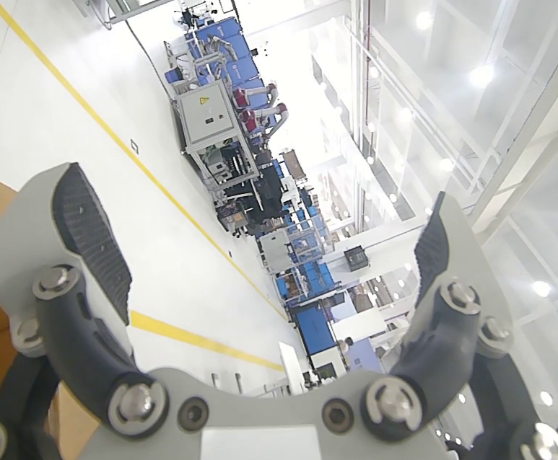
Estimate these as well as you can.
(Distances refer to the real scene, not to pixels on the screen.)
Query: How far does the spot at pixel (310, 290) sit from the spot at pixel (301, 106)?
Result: Roughly 454.3 cm.
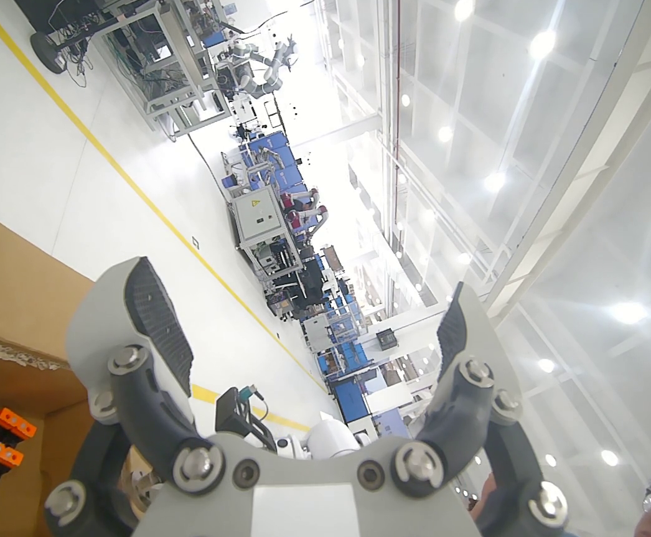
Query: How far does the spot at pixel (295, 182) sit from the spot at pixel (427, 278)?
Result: Roughly 538.6 cm.
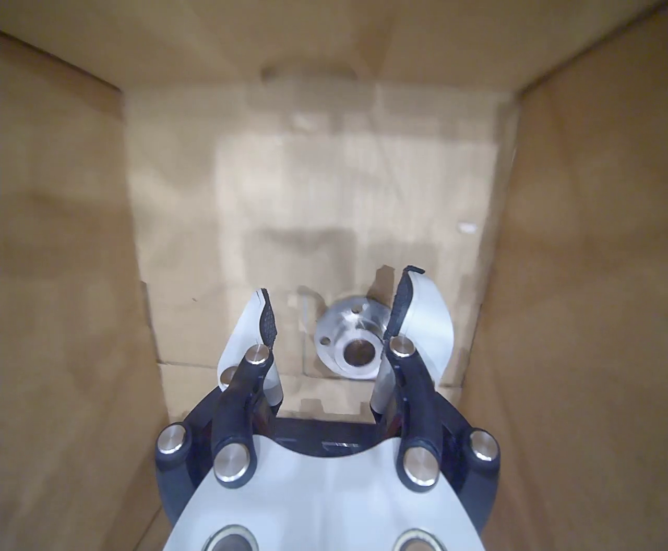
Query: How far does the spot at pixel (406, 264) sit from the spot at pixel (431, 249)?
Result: Roughly 1.7 cm.
